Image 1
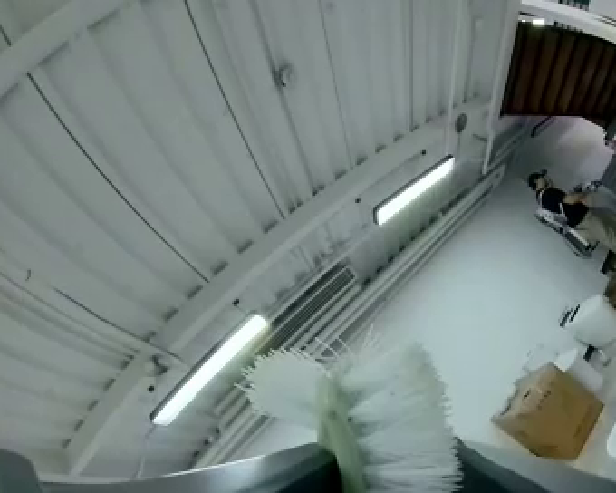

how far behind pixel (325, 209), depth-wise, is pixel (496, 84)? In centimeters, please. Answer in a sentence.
Measured from the camera, pixel (496, 84) sits behind pixel (325, 209) by 36 cm.

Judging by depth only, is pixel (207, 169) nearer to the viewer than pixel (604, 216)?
yes

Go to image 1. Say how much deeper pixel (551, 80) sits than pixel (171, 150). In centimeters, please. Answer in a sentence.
The additional distance from the camera to pixel (551, 80), beyond pixel (171, 150), is 102 cm.

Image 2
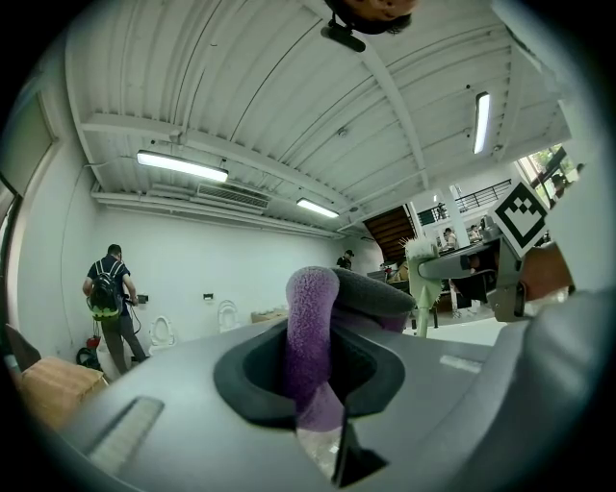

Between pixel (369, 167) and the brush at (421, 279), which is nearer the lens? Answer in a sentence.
For the brush at (421, 279) versus pixel (369, 167), closer to the camera is the brush at (421, 279).

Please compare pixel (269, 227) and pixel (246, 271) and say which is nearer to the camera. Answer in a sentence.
Weighing pixel (269, 227) against pixel (246, 271) for camera distance, the nearer is pixel (246, 271).

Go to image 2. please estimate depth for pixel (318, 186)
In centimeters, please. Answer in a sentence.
The depth of pixel (318, 186) is 243 cm.

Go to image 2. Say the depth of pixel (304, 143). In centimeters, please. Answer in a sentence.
From where the picture was taken, pixel (304, 143) is about 165 cm away.

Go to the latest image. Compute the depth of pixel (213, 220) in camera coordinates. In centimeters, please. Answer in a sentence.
Judging by eye, pixel (213, 220) is 239 cm from the camera.

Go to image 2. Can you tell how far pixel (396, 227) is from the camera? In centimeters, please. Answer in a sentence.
The range from the camera to pixel (396, 227) is 389 cm.

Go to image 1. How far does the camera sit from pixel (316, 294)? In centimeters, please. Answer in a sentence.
From where the picture was taken, pixel (316, 294) is about 252 cm away.

